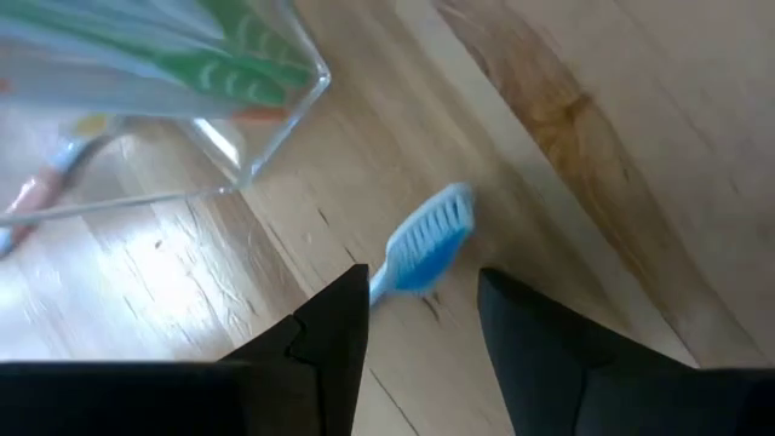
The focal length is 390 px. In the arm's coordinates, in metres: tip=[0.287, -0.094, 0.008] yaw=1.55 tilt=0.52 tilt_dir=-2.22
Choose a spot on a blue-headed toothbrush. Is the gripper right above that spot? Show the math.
Blue-headed toothbrush: pixel (423, 242)
Spot straight below the gripper: (426, 289)
Error right in the picture ≈ 0.001 m
Error up in the picture ≈ 0.013 m
Picture right, in the arm's axes = (cos(yaw), sin(yaw)) = (cos(1.55), sin(1.55)) = (0.021, 1.000)
Picture up, in the arm's axes = (-sin(yaw), cos(yaw)) = (-1.000, 0.021)
Move = error right * picture right + error up * picture up = 0.001 * (0.021, 1.000) + 0.013 * (-1.000, 0.021) = (-0.013, 0.001) m
New position = tip + move = (0.287, -0.094) + (-0.013, 0.001) = (0.274, -0.093) m
Length of the move = sqrt((-0.013)^2 + 0.001^2) = 0.013 m
Lined up (within 0.02 m)? 0.013 < 0.02, so yes
